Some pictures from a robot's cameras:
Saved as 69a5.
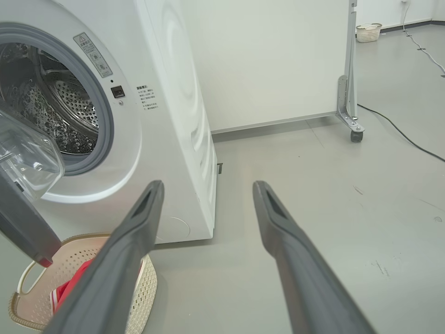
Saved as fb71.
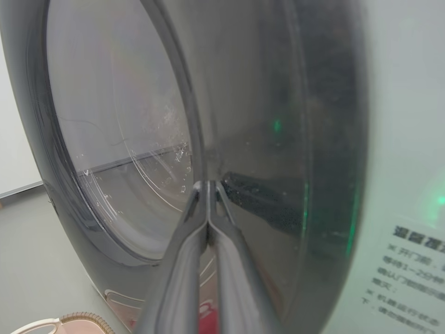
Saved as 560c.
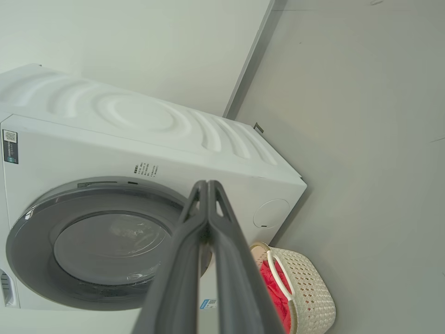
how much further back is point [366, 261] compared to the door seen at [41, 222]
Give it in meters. Point [366, 261] is farther from the camera than the door seen at [41, 222] by 0.07 m.
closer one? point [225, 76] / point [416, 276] Between point [225, 76] and point [416, 276], the one that comes first in depth is point [416, 276].
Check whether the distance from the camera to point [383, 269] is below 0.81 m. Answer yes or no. Yes
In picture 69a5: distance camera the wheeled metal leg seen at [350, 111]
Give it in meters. The range from the camera to the wheeled metal leg seen at [350, 111] is 1.11 m.
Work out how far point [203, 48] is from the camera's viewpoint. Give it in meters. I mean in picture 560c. The depth at point [203, 48] is 0.98 m.
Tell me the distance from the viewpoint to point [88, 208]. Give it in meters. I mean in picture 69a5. Looking through the camera, point [88, 208] is about 0.58 m away.
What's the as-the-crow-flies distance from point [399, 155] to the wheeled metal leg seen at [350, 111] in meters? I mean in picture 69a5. The distance from point [399, 155] to the wheeled metal leg seen at [350, 111] is 0.32 m.
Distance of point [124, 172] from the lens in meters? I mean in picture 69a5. Point [124, 172] has a depth from the camera of 0.54 m.
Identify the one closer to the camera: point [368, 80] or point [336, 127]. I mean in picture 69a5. Out of point [368, 80] and point [336, 127], closest to the camera is point [336, 127].
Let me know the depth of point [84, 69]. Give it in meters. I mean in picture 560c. Point [84, 69] lies at roughly 0.89 m from the camera.
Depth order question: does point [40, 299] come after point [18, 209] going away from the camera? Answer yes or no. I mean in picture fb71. No
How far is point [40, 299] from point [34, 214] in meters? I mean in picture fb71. Measured in 3D, the distance from point [40, 299] to point [34, 214] is 0.53 m.
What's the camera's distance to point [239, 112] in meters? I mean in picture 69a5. By my estimate, point [239, 112] is 1.13 m from the camera.
